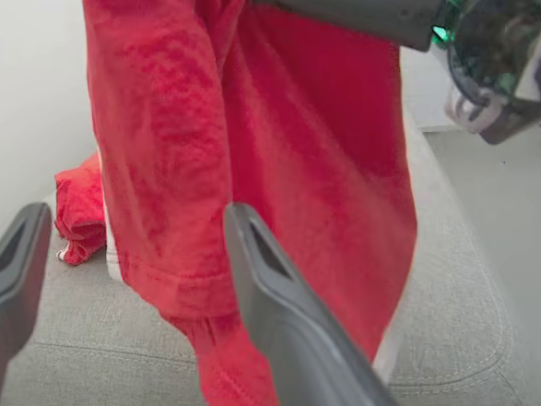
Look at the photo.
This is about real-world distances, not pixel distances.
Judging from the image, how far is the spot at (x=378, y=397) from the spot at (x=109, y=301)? 35.7 centimetres.
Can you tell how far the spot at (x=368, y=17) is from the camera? 17.1 centimetres.
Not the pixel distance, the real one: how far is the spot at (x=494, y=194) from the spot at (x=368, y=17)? 118.0 centimetres.
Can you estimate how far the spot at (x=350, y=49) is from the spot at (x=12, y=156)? 90.2 centimetres.
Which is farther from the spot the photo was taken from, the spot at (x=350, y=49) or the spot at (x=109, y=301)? The spot at (x=109, y=301).
